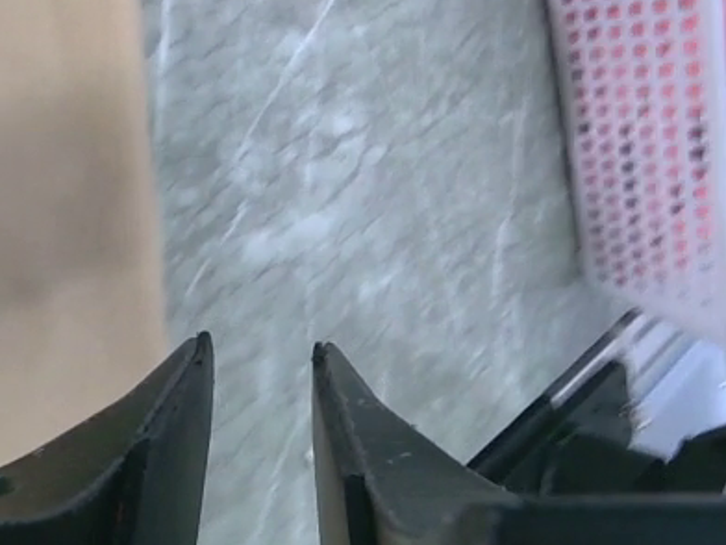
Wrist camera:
Of the spot at column 343, row 469 and the spot at column 595, row 88, the lower depth value goes to the spot at column 343, row 469.
Of the pair the spot at column 476, row 182 and the spot at column 295, row 139, the one farther out is the spot at column 476, row 182.
The spot at column 612, row 379 appears at a camera distance of 20.3in.
The spot at column 295, row 139 lies at a distance from the spot at column 21, row 445 of about 6.3in.
